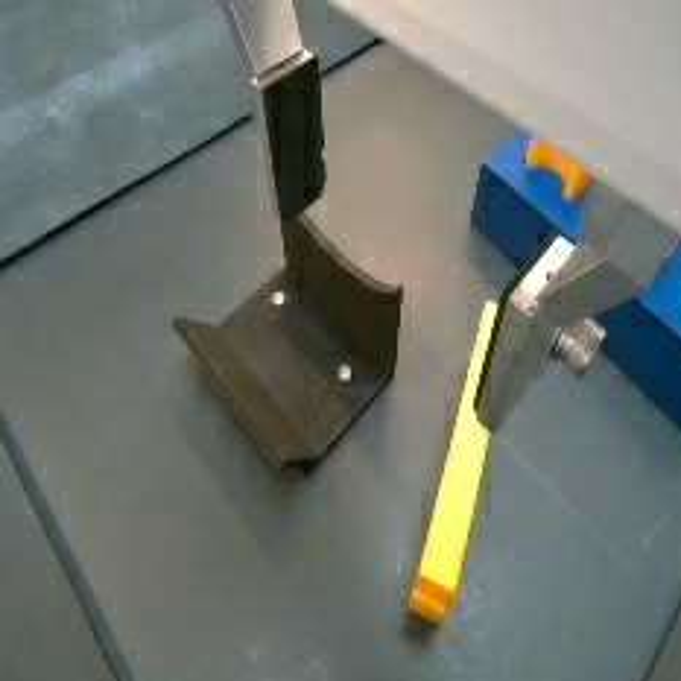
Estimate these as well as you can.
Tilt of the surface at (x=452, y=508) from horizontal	2°
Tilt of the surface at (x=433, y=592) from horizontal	76°
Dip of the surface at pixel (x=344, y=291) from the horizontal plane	89°
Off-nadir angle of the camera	39°
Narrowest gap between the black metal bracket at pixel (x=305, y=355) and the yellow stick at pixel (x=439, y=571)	47 millimetres
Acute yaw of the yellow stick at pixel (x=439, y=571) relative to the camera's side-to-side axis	67°
